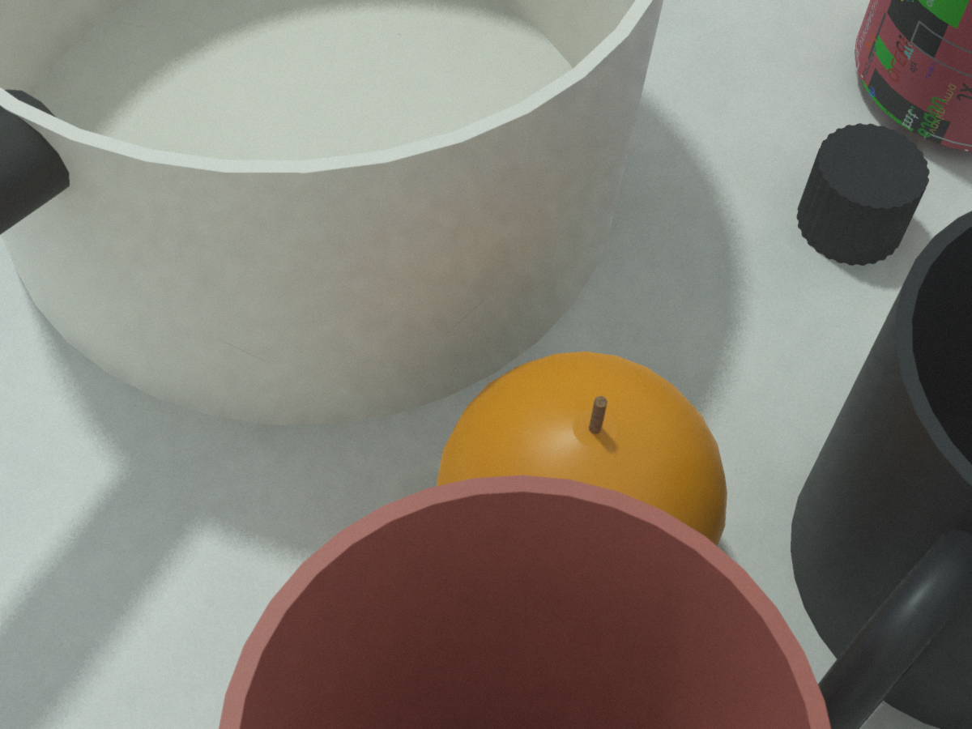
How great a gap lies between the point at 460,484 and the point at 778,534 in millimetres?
126

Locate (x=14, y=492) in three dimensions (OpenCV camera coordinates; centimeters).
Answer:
(-10.9, 2.9, 32.5)

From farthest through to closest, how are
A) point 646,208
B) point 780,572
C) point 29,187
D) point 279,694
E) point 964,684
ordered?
1. point 646,208
2. point 780,572
3. point 964,684
4. point 29,187
5. point 279,694

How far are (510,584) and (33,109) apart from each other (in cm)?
12.5

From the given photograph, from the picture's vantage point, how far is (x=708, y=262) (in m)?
0.37

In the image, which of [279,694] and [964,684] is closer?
[279,694]

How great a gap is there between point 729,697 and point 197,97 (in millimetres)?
235

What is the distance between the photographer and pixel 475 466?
280 millimetres

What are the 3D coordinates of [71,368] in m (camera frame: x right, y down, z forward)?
(-0.101, 0.001, 0.344)

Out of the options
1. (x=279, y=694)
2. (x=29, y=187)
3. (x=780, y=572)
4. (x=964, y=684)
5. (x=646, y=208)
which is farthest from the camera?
(x=646, y=208)

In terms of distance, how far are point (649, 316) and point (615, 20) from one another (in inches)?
3.01

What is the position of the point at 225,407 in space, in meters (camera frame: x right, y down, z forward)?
(-0.062, 0.010, 0.333)

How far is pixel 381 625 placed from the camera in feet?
0.79

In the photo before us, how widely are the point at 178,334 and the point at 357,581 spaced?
103 millimetres

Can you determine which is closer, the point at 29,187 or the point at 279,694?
the point at 279,694

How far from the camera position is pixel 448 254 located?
0.959 feet

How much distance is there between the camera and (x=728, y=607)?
22.3cm

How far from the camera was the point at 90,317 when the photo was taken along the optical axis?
1.054 ft

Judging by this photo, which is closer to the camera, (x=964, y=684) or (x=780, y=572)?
(x=964, y=684)

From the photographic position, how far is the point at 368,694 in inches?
9.98

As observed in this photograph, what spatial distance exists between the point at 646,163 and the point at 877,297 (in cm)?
7.2

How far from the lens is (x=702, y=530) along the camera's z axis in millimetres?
279

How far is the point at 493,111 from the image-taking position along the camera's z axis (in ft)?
1.28
